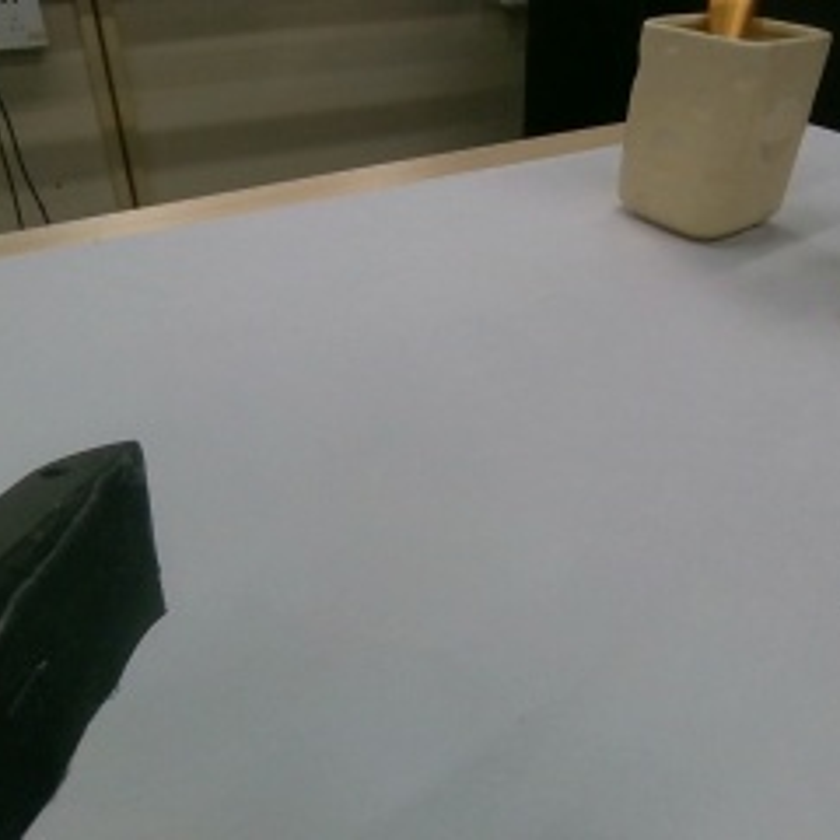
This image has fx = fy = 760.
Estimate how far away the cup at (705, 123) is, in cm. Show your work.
Real size ~ 9.6 cm
Edge pixels: (632, 110), (800, 141)
Size in the image = sqrt((800 - 632)**2 + (141 - 110)**2) = 171 px
Distance = focal length * real size / size in the image = 760 * 9.6 / 171 = 42.7 cm
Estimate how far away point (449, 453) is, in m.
0.280
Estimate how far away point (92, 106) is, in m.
1.358
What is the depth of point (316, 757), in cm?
18.4
